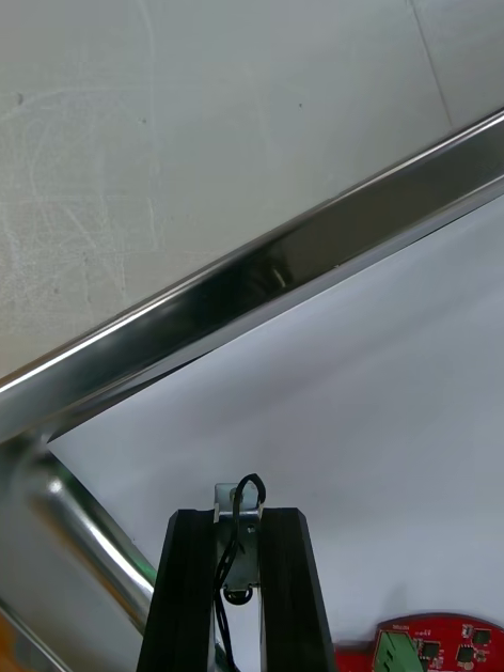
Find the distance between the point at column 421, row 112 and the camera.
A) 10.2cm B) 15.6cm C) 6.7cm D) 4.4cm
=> A
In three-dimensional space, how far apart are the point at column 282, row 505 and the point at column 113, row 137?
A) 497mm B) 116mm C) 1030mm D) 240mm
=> B
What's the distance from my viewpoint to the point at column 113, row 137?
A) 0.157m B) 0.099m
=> B
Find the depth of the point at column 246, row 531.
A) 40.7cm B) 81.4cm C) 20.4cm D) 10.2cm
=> D
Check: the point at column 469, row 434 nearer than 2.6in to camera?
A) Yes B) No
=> B
